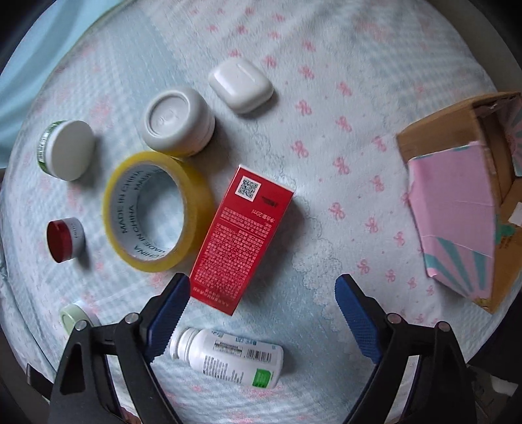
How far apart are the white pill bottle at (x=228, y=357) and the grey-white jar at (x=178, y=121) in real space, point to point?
It's about 0.198 m.

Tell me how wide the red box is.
Best guess: 0.041 m.

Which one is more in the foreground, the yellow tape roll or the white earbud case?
That would be the white earbud case.

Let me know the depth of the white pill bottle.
About 0.149 m.

